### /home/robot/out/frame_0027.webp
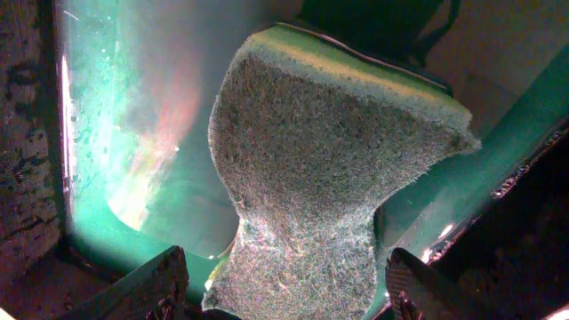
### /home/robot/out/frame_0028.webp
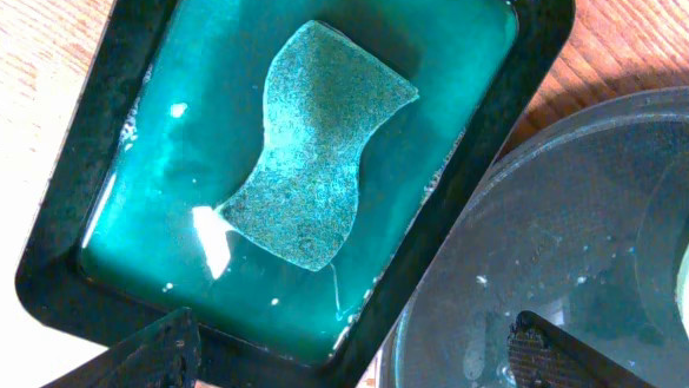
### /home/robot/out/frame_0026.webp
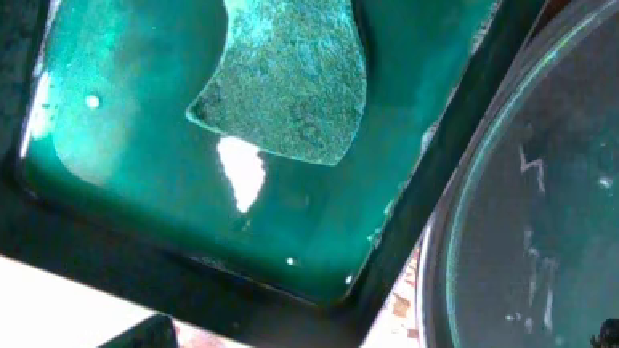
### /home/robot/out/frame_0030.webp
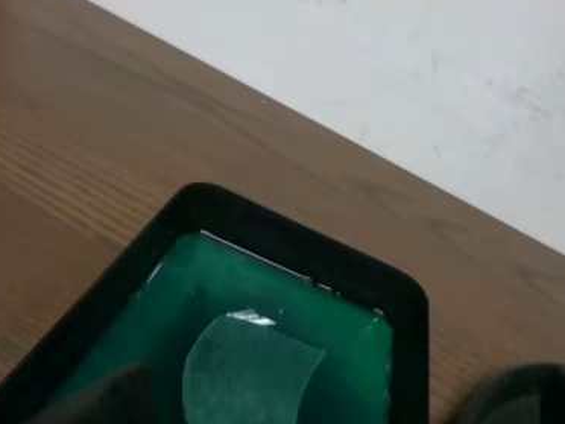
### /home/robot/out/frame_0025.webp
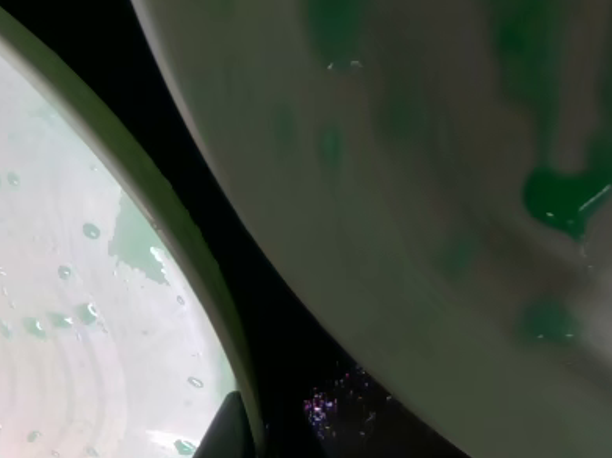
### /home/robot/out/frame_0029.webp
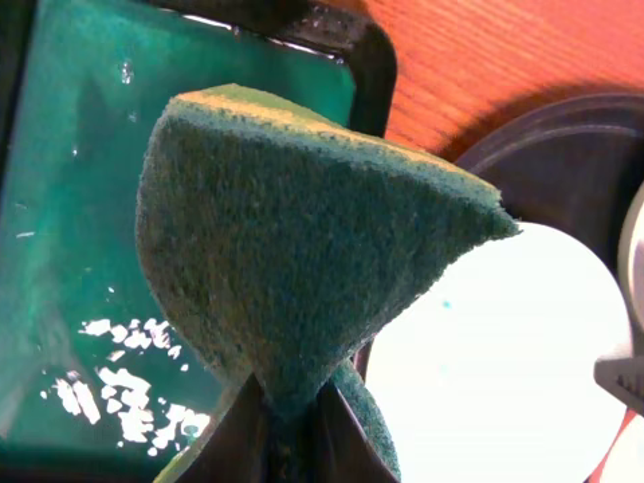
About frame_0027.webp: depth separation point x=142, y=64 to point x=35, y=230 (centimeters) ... 3.1
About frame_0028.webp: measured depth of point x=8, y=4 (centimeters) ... 19.6
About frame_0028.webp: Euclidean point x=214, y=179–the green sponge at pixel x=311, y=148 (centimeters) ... 5.9
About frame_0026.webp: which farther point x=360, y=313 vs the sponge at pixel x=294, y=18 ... point x=360, y=313
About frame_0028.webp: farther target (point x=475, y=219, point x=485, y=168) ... point x=475, y=219
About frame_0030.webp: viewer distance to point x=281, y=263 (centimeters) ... 36.6
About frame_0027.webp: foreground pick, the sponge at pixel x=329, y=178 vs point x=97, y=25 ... sponge at pixel x=329, y=178
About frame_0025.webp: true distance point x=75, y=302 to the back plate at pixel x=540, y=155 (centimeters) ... 8.5
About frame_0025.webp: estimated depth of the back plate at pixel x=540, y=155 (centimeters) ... 7.4
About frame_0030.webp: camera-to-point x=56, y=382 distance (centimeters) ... 24.4
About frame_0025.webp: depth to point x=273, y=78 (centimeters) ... 7.4
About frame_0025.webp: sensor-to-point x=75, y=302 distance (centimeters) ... 9.7
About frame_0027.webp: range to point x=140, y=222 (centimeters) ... 15.1
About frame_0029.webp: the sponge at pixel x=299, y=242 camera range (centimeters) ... 7.9
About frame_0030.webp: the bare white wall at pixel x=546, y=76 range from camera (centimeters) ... 50.1
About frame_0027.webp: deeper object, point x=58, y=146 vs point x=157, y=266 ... point x=58, y=146
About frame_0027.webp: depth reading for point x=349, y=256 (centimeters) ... 10.0
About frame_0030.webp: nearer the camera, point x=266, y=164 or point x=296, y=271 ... point x=296, y=271
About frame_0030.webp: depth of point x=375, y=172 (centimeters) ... 57.1
